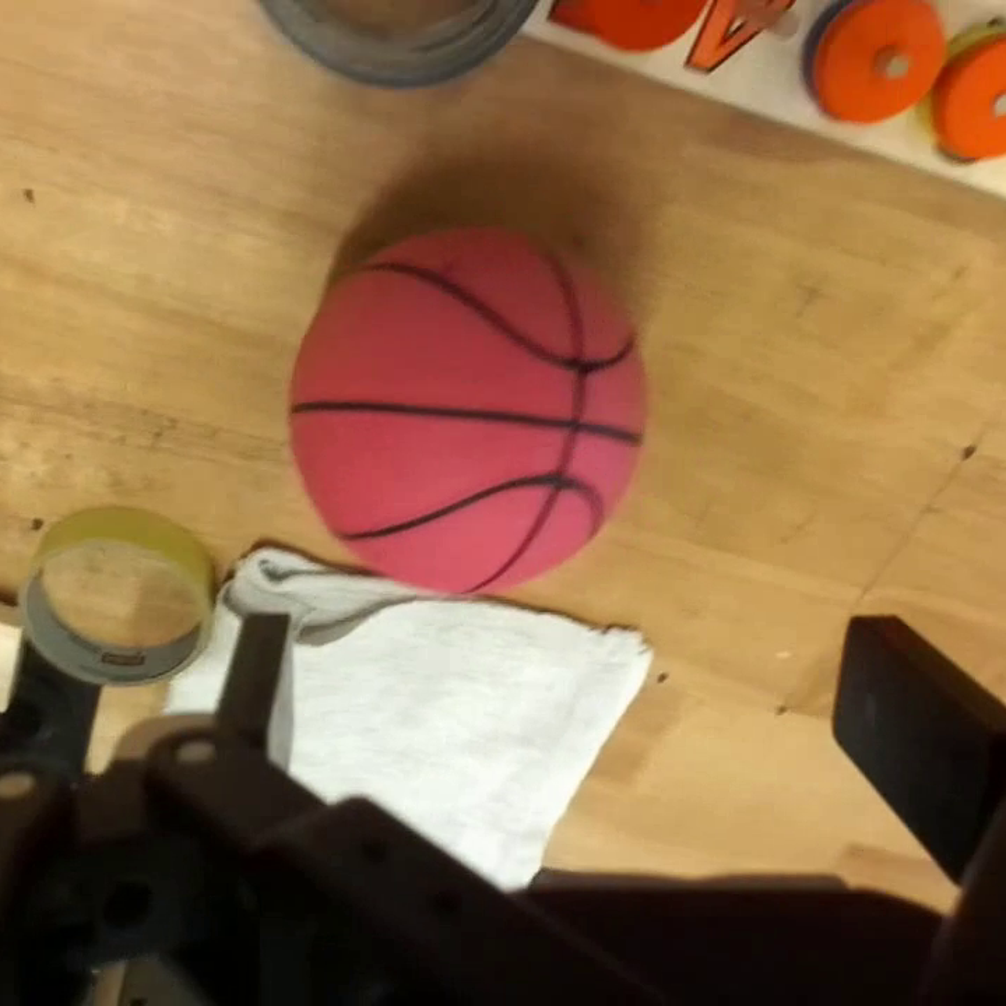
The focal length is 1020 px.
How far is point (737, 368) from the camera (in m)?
0.401
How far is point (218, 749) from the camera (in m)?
0.115
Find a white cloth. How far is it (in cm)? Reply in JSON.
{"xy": [461, 693], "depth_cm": 48.7}
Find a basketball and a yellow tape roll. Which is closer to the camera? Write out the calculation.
Basketball: at (467, 382), depth ≈ 28.2 cm
Yellow tape roll: at (101, 540), depth ≈ 42.4 cm
Depths: 28.2 < 42.4
Answer: basketball
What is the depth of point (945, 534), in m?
0.444
